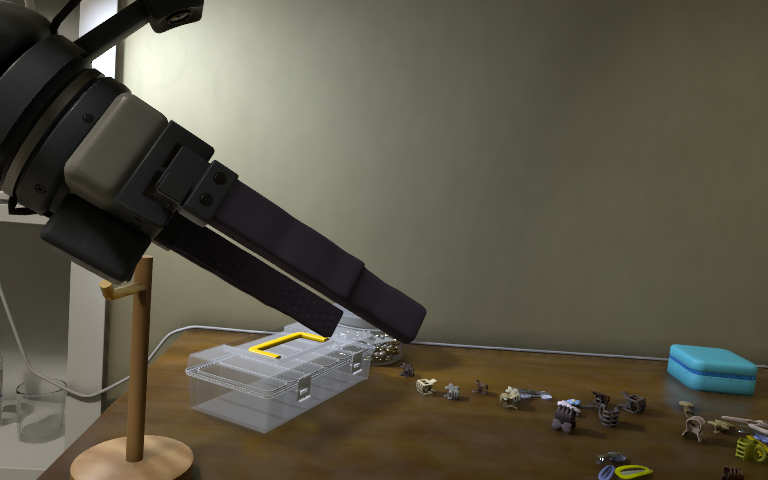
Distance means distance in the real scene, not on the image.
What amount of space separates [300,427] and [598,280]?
60.7cm

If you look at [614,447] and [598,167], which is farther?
[598,167]

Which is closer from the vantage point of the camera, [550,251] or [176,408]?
[176,408]

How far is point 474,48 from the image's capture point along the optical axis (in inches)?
37.03

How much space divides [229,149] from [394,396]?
472 mm

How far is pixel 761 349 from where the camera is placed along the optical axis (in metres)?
1.034

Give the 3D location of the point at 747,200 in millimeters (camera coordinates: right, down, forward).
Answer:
(626, -68, 1002)

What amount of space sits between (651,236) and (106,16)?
3.110ft

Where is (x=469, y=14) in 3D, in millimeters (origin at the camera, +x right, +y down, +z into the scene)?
(137, -362, 934)

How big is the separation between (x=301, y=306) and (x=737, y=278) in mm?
961

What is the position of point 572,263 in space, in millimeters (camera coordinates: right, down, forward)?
(321, 40, 992)

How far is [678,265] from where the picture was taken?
1006 millimetres

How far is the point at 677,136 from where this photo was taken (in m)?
0.981

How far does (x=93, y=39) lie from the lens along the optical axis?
242 mm

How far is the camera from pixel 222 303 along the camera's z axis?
3.135 ft

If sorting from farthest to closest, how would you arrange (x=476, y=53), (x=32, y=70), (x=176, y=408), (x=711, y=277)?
1. (x=711, y=277)
2. (x=476, y=53)
3. (x=176, y=408)
4. (x=32, y=70)

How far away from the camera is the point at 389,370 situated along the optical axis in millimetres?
834

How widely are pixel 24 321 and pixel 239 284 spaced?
111.0 cm

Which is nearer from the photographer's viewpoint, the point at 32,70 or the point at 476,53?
the point at 32,70

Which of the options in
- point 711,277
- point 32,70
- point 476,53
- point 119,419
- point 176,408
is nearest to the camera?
point 32,70

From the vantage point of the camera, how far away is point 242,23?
91.0 cm

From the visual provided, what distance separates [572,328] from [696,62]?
0.491m

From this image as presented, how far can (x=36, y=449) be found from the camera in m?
1.015
